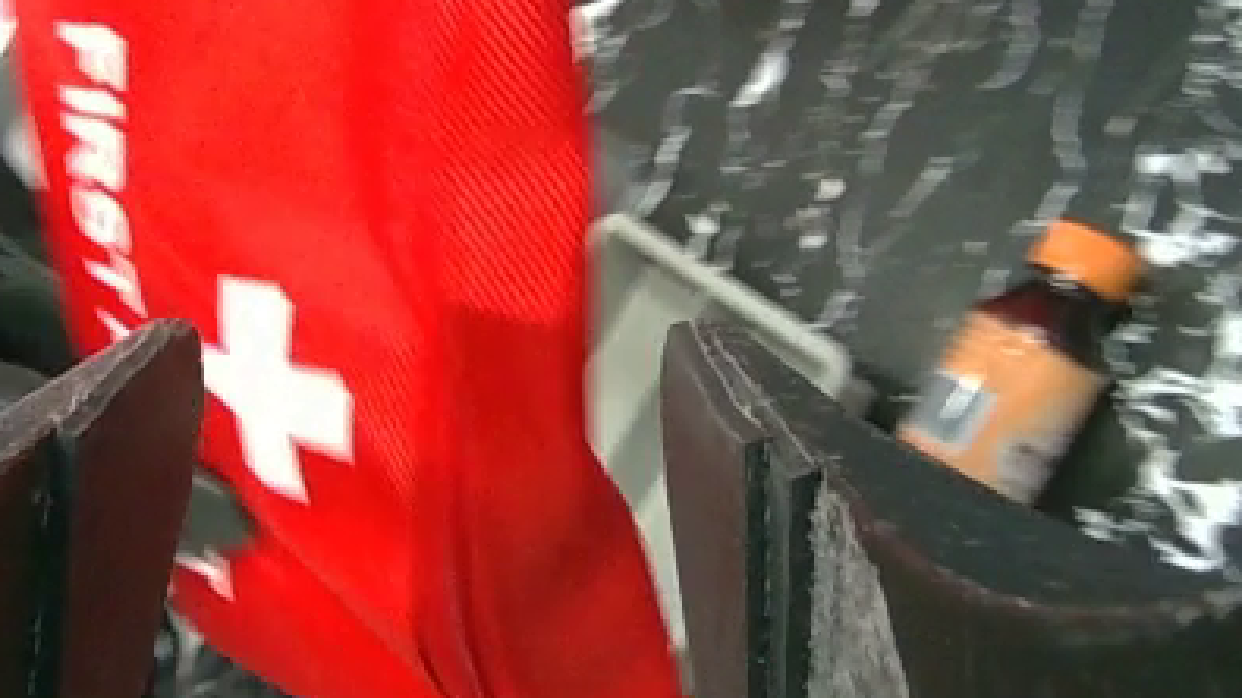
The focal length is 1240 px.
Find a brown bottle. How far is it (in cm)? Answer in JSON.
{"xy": [1001, 410], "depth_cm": 37.4}
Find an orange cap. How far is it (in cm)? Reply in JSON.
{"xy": [1076, 253], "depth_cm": 38.2}
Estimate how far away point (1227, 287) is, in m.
0.379
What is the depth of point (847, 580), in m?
0.080
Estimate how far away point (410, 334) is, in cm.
17.7
